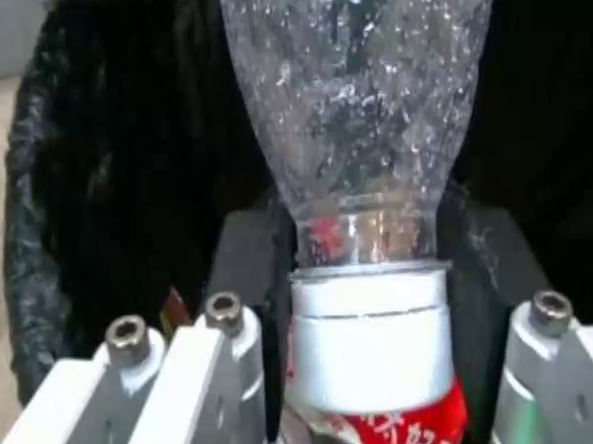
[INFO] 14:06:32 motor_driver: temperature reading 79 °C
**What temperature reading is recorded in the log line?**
79 °C

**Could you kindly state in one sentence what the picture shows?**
The picture shows a clear plastic bottle with a white cap between the parts of a gripper, set against a dark, shiny background.

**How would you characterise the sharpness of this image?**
Somewhat soft and slightly blurry.

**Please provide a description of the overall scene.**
A clear plastic bottle is positioned upside down between the jaws of a gripper, with its white cap pointing towards the bottom of the photo. Behind it is a dark, shiny surface resembling a black plastic bag, and a red item with white characters is visible below the cap. Pale metallic gripper parts with bolts appear along the lower edge.

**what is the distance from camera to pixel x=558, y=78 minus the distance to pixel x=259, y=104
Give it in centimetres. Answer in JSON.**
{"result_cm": 11.1}

